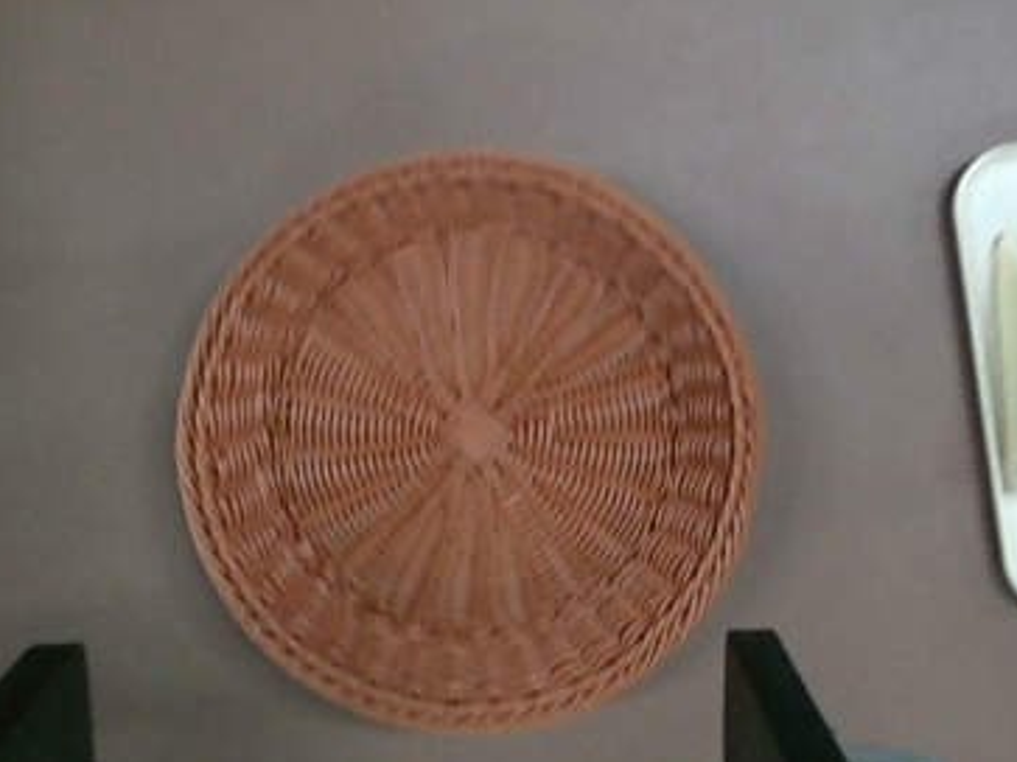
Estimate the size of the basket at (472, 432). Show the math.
Actual size ≈ 29.2 cm
Opposite edges: (177, 441), (757, 441)
Size in the image = 757 - 177 = 580 px
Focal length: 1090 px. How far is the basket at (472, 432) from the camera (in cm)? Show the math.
Distance from the camera = focal length × actual size / size in the image = 1090 × 29.2 / 580 = 54.9 cm
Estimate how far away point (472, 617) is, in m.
0.585
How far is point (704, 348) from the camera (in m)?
0.567
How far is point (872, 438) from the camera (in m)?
0.614
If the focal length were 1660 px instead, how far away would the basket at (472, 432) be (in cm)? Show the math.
Distance from the camera = focal length × actual size / size in the image = 1660 × 29.2 / 580 = 83.6 cm
